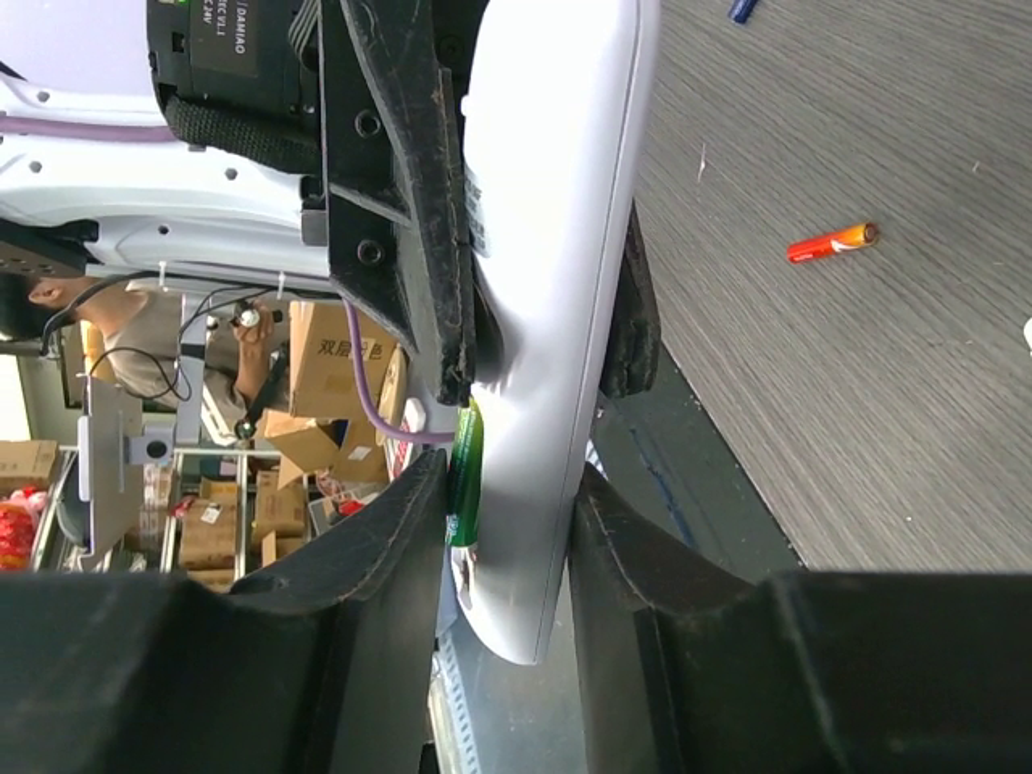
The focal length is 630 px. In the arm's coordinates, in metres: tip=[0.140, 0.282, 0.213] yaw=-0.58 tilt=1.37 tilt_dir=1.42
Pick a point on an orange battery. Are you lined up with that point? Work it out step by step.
Orange battery: pixel (861, 234)
Going straight down, the gripper lands at: (989, 490)
Offset right in the picture ~ -0.028 m
Offset up in the picture ~ 0.113 m
Picture right, in the arm's axes = (cos(yaw), sin(yaw)) = (cos(-0.58), sin(-0.58)) = (0.836, -0.548)
Picture up, in the arm's axes = (-sin(yaw), cos(yaw)) = (0.548, 0.836)
Move = offset right * picture right + offset up * picture up = -0.028 * (0.836, -0.548) + 0.113 * (0.548, 0.836) = (0.039, 0.110) m
Target = tip + move = (0.140, 0.282) + (0.039, 0.110) = (0.179, 0.392) m
Distance to move = sqrt(0.039**2 + 0.110**2) = 0.117 m
Lined up (within 0.02 m)? 0.117 >= 0.02, so no
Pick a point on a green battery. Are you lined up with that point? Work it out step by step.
Green battery: pixel (468, 450)
Going straight down, the gripper lands at: (989, 490)
Offset right in the picture ~ 0.019 m, after correcting for the viewing angle (in raw pixels, the point is left of the landing spot)
Offset up in the picture ~ -0.001 m
Picture right, in the arm's axes = (cos(yaw), sin(yaw)) = (cos(-0.58), sin(-0.58)) = (0.836, -0.548)
Picture up, in the arm's axes = (-sin(yaw), cos(yaw)) = (0.548, 0.836)
Move = offset right * picture right + offset up * picture up = 0.019 * (0.836, -0.548) + (-0.001) * (0.548, 0.836) = (0.015, -0.011) m
Target = tip + move = (0.140, 0.282) + (0.015, -0.011) = (0.155, 0.271) m
Distance to move = sqrt(0.015**2 + (-0.011)**2) = 0.019 m
Lined up (within 0.02 m)? 0.019 < 0.02, so yes
